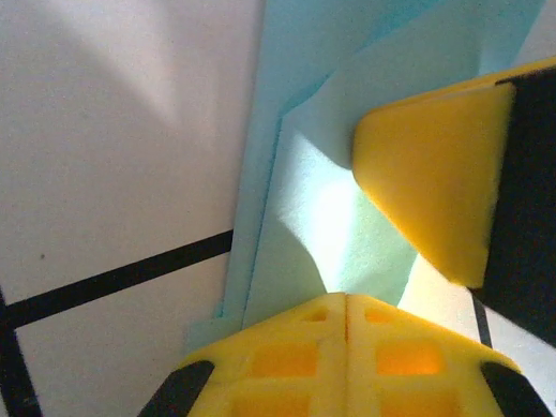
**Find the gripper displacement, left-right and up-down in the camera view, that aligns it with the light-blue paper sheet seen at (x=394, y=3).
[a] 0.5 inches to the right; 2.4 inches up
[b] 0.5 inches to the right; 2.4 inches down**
a

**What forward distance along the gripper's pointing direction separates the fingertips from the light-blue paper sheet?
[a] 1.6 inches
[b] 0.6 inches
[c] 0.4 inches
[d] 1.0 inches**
a

